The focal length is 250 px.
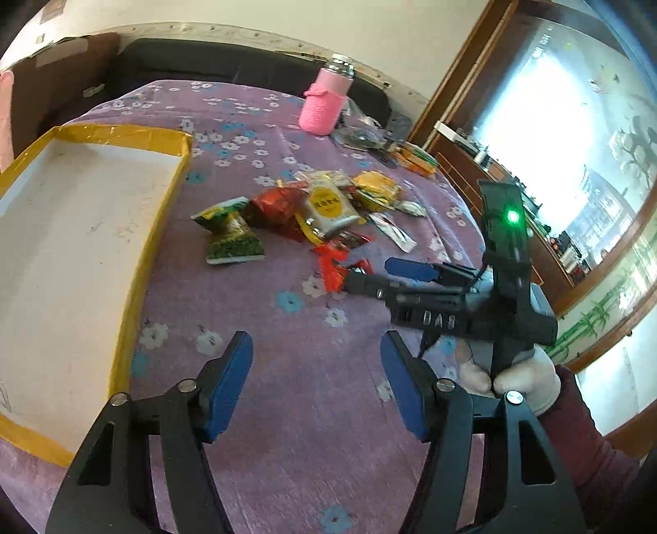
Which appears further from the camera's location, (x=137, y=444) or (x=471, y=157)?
(x=471, y=157)

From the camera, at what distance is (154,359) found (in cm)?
12.9

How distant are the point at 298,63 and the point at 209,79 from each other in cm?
52.4

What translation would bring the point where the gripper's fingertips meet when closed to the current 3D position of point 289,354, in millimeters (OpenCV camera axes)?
(-19, 25, 42)

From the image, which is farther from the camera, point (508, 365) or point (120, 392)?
point (508, 365)

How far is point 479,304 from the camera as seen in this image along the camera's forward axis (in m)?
0.135

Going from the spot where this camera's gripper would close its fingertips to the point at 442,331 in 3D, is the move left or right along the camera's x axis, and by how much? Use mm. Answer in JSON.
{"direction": "right", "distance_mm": 80}

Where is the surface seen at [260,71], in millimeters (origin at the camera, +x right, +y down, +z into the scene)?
(-319, -1120, 1083)

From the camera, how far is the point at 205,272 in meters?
0.187

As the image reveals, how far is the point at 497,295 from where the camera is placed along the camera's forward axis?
0.134 meters

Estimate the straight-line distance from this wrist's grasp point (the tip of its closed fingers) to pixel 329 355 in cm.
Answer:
6.2

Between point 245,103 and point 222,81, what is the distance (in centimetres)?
94.9

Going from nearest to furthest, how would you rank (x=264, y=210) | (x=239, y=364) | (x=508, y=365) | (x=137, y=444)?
(x=137, y=444)
(x=239, y=364)
(x=508, y=365)
(x=264, y=210)

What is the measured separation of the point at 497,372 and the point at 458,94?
1.745 metres

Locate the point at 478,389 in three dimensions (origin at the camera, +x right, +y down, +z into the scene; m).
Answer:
(0.123, 0.090, 0.147)

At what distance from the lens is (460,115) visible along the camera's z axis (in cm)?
117.0

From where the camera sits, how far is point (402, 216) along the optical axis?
0.384 m

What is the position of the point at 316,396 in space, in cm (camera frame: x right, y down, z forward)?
(0.0, 8.7, 15.9)

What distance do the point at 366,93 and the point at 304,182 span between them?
148.1 cm

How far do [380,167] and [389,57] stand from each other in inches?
60.26

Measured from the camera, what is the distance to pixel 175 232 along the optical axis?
0.199 m

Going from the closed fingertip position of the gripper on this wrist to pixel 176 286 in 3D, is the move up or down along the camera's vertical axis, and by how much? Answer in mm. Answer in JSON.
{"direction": "up", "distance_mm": 23}

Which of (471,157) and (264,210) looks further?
(471,157)

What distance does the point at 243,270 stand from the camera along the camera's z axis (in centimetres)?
20.4

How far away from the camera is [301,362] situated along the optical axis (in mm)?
172

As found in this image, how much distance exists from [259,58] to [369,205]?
1378 millimetres

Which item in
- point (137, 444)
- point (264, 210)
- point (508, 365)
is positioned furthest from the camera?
point (264, 210)
